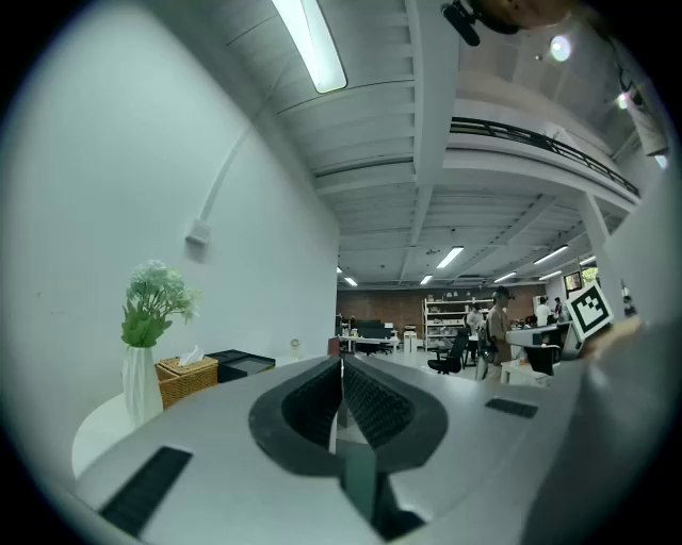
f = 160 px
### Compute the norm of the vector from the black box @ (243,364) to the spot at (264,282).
54 centimeters

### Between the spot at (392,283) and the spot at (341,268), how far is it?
171 centimeters

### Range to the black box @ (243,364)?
57 centimeters

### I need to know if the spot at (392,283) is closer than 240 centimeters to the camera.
nope

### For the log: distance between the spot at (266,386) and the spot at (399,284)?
524 centimeters

